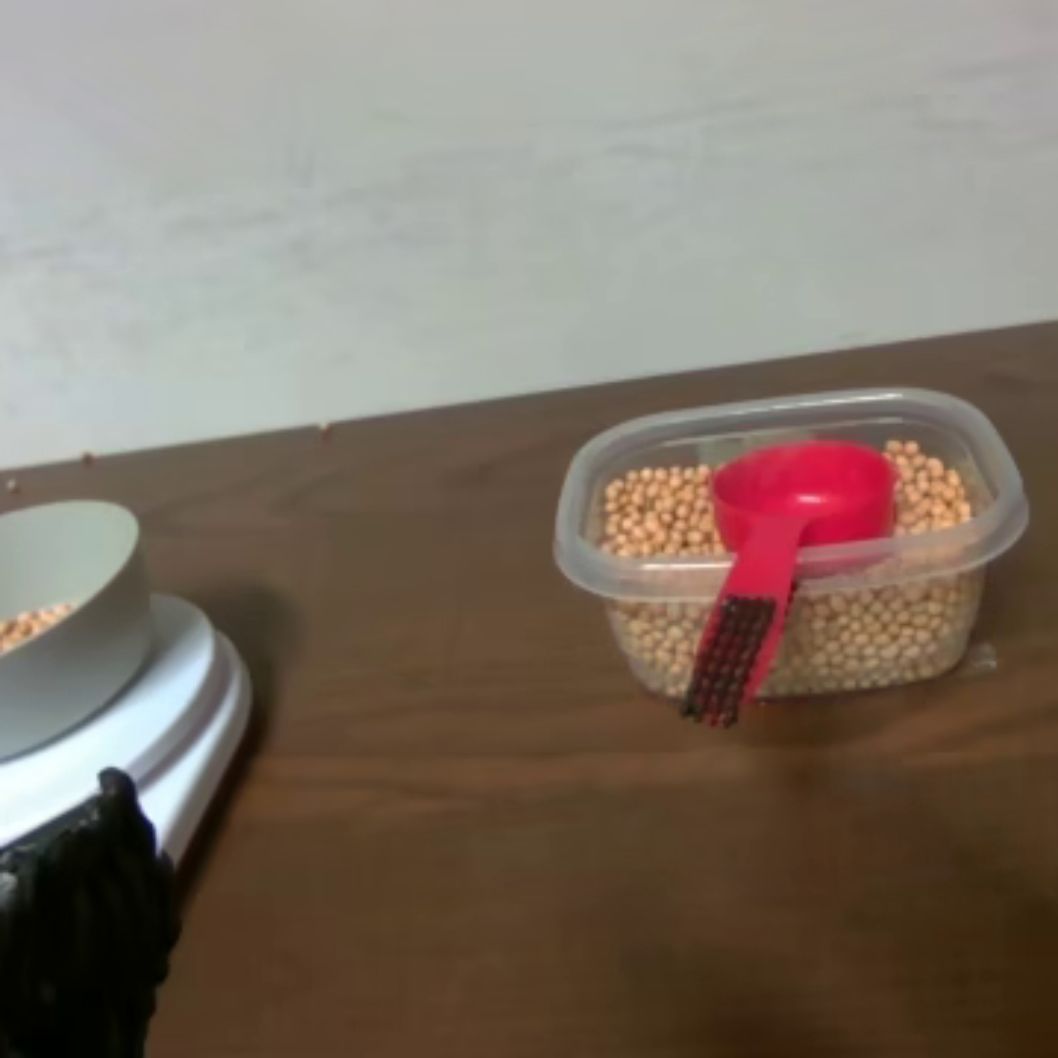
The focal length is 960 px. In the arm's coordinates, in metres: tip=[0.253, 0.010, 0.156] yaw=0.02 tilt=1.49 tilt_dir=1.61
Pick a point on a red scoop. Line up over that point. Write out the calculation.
Red scoop: pixel (833, 489)
Where the gripper would land: below the image
Offset right in the image ~ 0.062 m
Offset up in the image ~ 0.241 m
Image right, in the arm's axes = (cos(yaw), sin(yaw)) = (cos(0.02), sin(0.02)) = (1.000, 0.020)
Image up, in the arm's axes = (-sin(yaw), cos(yaw)) = (-0.020, 1.000)
Move = offset right * image right + offset up * image up = 0.062 * (1.000, 0.020) + 0.241 * (-0.020, 1.000) = (0.057, 0.242) m
Goal = tip + move = (0.253, 0.010) + (0.057, 0.242) = (0.310, 0.252) m
Length of the move = sqrt(0.057**2 + 0.242**2) = 0.249 m
Lined up to begin with (within 0.02 m)? 0.249 >= 0.02, so no
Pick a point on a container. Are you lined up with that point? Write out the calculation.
Container: pixel (886, 612)
Where the gripper would land: below the image
Offset right in the image ~ 0.070 m
Offset up in the image ~ 0.196 m
Image right, in the arm's axes = (cos(yaw), sin(yaw)) = (cos(0.02), sin(0.02)) = (1.000, 0.020)
Image up, in the arm's axes = (-sin(yaw), cos(yaw)) = (-0.020, 1.000)
Move = offset right * image right + offset up * image up = 0.070 * (1.000, 0.020) + 0.196 * (-0.020, 1.000) = (0.066, 0.197) m
Goal = tip + move = (0.253, 0.010) + (0.066, 0.197) = (0.319, 0.207) m
Length of the move = sqrt(0.066**2 + 0.197**2) = 0.208 m
Lined up (within 0.02 m)? 0.208 >= 0.02, so no
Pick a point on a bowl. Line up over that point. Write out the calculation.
Bowl: pixel (42, 556)
Where the gripper would land: below the image
Offset right in the image ~ -0.260 m
Offset up in the image ~ 0.270 m
Image right, in the arm's axes = (cos(yaw), sin(yaw)) = (cos(0.02), sin(0.02)) = (1.000, 0.020)
Image up, in the arm's axes = (-sin(yaw), cos(yaw)) = (-0.020, 1.000)
Move = offset right * image right + offset up * image up = -0.260 * (1.000, 0.020) + 0.270 * (-0.020, 1.000) = (-0.265, 0.265) m
Goal = tip + move = (0.253, 0.010) + (-0.265, 0.265) = (-0.012, 0.275) m
Length of the move = sqrt((-0.265)**2 + 0.265**2) = 0.375 m
Lined up to begin with (within 0.02 m)? 0.375 >= 0.02, so no
